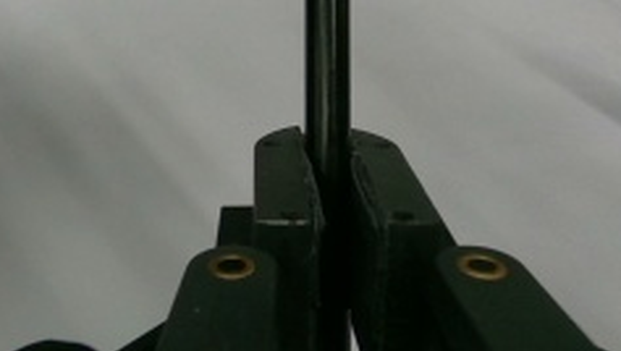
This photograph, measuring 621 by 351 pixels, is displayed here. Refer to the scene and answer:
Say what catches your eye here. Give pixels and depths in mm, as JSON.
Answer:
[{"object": "black makeup brush", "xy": [320, 24], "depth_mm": 78}]

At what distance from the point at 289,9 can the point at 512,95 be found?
0.351 ft

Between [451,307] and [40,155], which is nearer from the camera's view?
[451,307]

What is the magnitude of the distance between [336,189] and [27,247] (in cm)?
14.8

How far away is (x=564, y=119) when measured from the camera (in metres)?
0.23

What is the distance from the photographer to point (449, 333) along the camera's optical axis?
65mm

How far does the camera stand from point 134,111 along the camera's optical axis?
0.23m

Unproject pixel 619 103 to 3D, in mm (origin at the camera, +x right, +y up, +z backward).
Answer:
(123, 29, -235)

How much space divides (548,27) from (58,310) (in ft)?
0.76

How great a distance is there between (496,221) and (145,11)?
0.18 metres

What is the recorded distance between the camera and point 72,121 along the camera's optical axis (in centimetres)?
22.2

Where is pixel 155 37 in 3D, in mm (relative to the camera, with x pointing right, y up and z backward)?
(-71, 63, -252)

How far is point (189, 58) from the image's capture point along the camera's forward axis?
0.24 meters

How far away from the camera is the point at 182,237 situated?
0.637 feet

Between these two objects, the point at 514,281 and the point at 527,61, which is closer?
the point at 514,281

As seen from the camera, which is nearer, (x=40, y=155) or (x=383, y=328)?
(x=383, y=328)

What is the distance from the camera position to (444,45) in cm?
25.3

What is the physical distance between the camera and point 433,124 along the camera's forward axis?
0.23 meters
